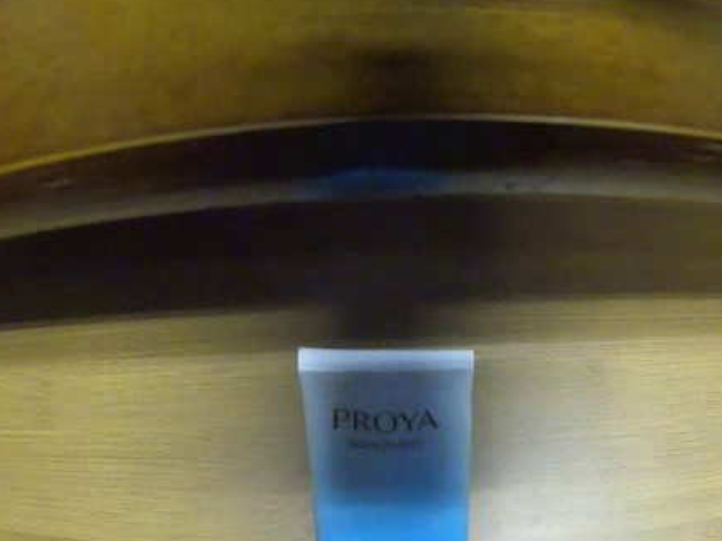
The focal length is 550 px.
(1) Hey, which is nearer the camera, point (630, 305) or the blue cosmetic tube at pixel (387, 501)? Reply in plain English.
Solution: Weighing point (630, 305) against the blue cosmetic tube at pixel (387, 501) for camera distance, the nearer is the blue cosmetic tube at pixel (387, 501).
(2) Say how far point (156, 370) is from point (377, 511). Reply in plain English.
Solution: distance from point (156, 370) to point (377, 511) is roughly 10.1cm
(3) Tell me the distance from the camera to point (295, 247). Reply in plain English.
Solution: The camera is separated from point (295, 247) by 18.8cm.
(4) Could you figure out which of point (347, 303) and point (377, 511) is farther away? Reply in plain English.
Solution: Depth comparison of point (347, 303) and point (377, 511): the farther is point (347, 303).
(5) How far off is the blue cosmetic tube at pixel (387, 501) from point (630, 305)? Reply in plain English.
Solution: distance from point (630, 305) to the blue cosmetic tube at pixel (387, 501) is roughly 11.7cm
(6) Does the gap between the lens and point (151, 434) exceed 41cm? True or false?
Solution: false
(7) Tell me the distance from the viewpoint to point (156, 370). Reply in plain English.
Solution: Along the camera's viewing axis, point (156, 370) is 17.6cm out.
(8) From this vantage point, how far off is point (709, 309)? Reply in plain English.
Solution: From the viewpoint of this photo, point (709, 309) is 17.1cm away.
